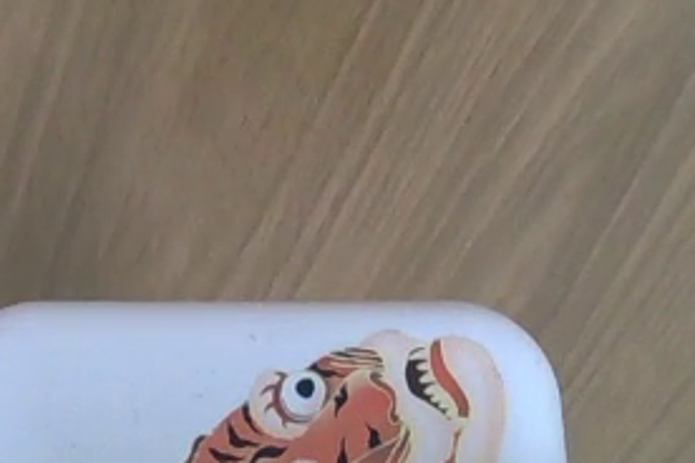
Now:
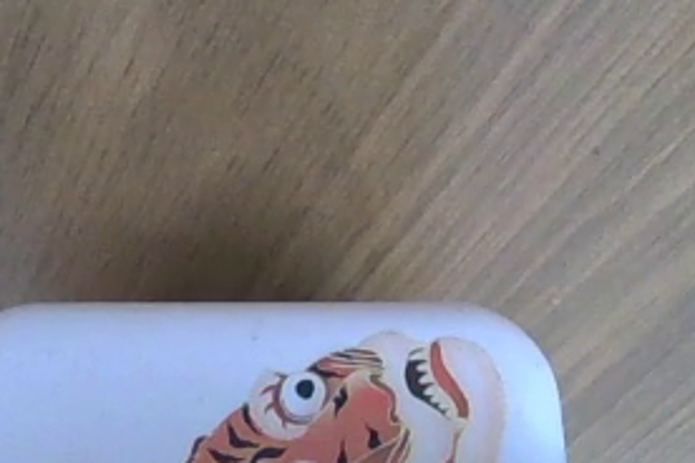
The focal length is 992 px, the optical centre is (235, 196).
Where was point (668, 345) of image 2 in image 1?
[560, 290]
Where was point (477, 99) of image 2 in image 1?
[387, 74]
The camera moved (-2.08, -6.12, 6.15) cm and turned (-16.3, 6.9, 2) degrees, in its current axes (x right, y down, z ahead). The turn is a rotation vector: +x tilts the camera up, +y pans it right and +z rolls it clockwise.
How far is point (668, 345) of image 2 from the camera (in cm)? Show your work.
In image 1: (560, 290)
Lens distortion: small
With the camera's turn undone = (560, 290) rotated by (16.3, -6.9, -2) degrees = (433, -3)
Disparity in y = -3 - 345 = -348 px
Pixels from centre = -3 - 196 = -199 px
Depth = (focal length * move down - pixels from centre * move ahead) / disparity = (992 * (-6.12) - (-199) * 6.15) / (-348) = (-6071.04 - (-1223.85)) / (-348) = -4847.19 / (-348) = 13.9 cm
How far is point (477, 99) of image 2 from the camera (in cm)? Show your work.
In image 1: (387, 74)
Lens distortion: small
With the camera's turn undone = (387, 74) rotated by (16.3, -6.9, -2) degrees = (263, -232)
Disparity in y = -232 - 99 = -331 px
Pixels from centre = -232 - 196 = -428 px
Depth = (focal length * move down - pixels from centre * move ahead) / disparity = (992 * (-6.12) - (-428) * 6.15) / (-331) = (-6071.04 - (-2632.2)) / (-331) = -3438.84 / (-331) = 10.4 cm
